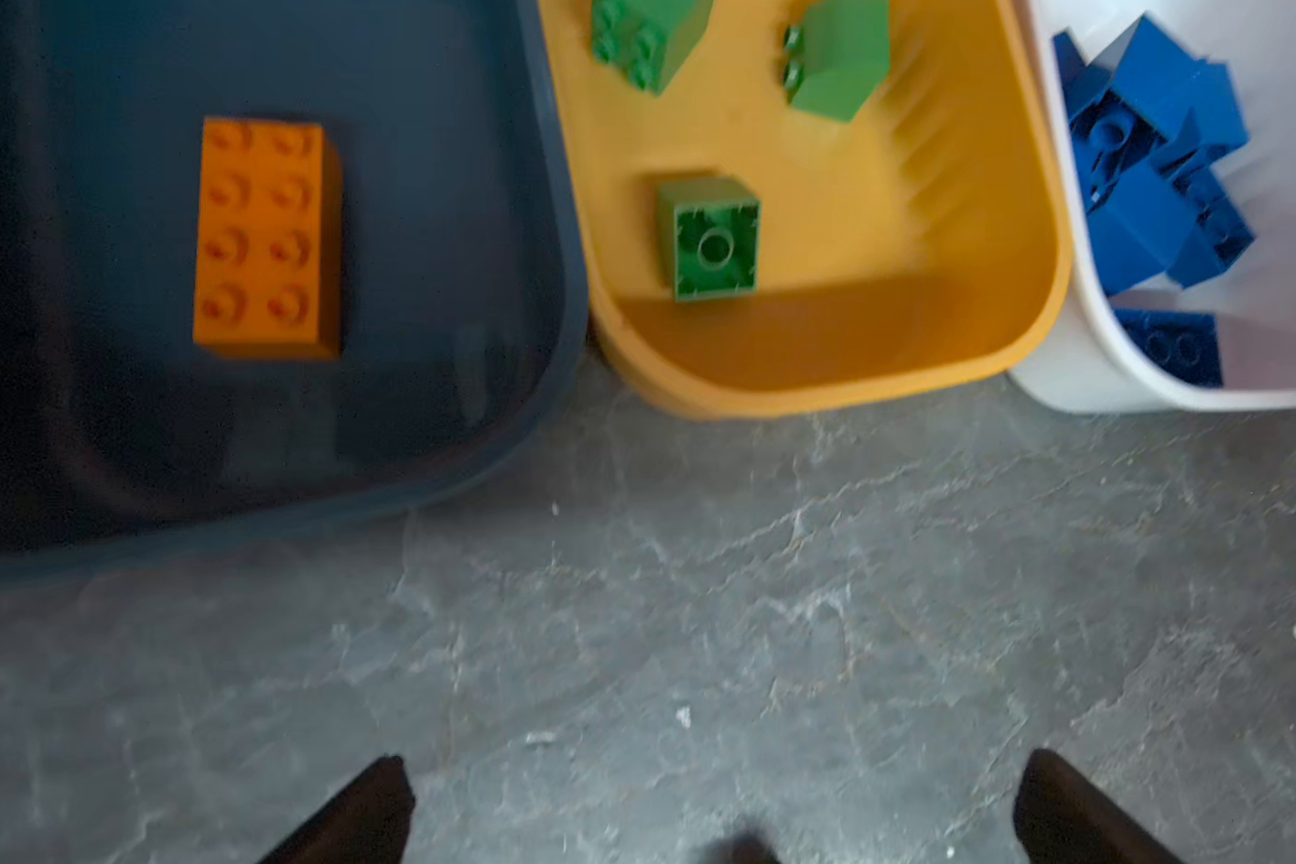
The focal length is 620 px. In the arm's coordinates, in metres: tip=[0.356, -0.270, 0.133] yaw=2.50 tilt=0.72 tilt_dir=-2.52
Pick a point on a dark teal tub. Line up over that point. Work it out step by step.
Dark teal tub: at (430, 405)
Spot straight below the gripper: (617, 675)
Offset right in the image ~ -0.064 m
Offset up in the image ~ 0.083 m
Image right, in the arm's axes = (cos(yaw), sin(yaw)) = (cos(2.50), sin(2.50)) = (-0.801, 0.598)
Image up, in the arm's axes = (-sin(yaw), cos(yaw)) = (-0.598, -0.801)
Move = offset right * image right + offset up * image up = -0.064 * (-0.801, 0.598) + 0.083 * (-0.598, -0.801) = (0.002, -0.105) m
New position = tip + move = (0.356, -0.270) + (0.002, -0.105) = (0.358, -0.375) m
Length of the move = sqrt(0.002**2 + (-0.105)**2) = 0.105 m
Already lined up (within 0.02 m)? 0.105 >= 0.02, so no
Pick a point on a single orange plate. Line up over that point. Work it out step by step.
Single orange plate: at (265, 238)
Spot straight below the gripper: (617, 675)
Offset right in the image ~ -0.110 m
Offset up in the image ~ 0.122 m
Image right, in the arm's axes = (cos(yaw), sin(yaw)) = (cos(2.50), sin(2.50)) = (-0.801, 0.598)
Image up, in the arm's axes = (-sin(yaw), cos(yaw)) = (-0.598, -0.801)
Move = offset right * image right + offset up * image up = -0.110 * (-0.801, 0.598) + 0.122 * (-0.598, -0.801) = (0.015, -0.164) m
New position = tip + move = (0.356, -0.270) + (0.015, -0.164) = (0.371, -0.434) m
Length of the move = sqrt(0.015**2 + (-0.164)**2) = 0.165 m
Already lined up (within 0.02 m)? 0.165 >= 0.02, so no
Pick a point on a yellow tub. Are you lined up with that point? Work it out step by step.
Yellow tub: at (840, 339)
Spot straight below the gripper: (617, 675)
Offset right in the image ~ 0.084 m
Offset up in the image ~ 0.118 m
Image right, in the arm's axes = (cos(yaw), sin(yaw)) = (cos(2.50), sin(2.50)) = (-0.801, 0.598)
Image up, in the arm's axes = (-sin(yaw), cos(yaw)) = (-0.598, -0.801)
Move = offset right * image right + offset up * image up = 0.084 * (-0.801, 0.598) + 0.118 * (-0.598, -0.801) = (-0.138, -0.044) m
New position = tip + move = (0.356, -0.270) + (-0.138, -0.044) = (0.218, -0.314) m
Length of the move = sqrt((-0.138)**2 + (-0.044)**2) = 0.145 m
Lined up (within 0.02 m)? 0.145 >= 0.02, so no
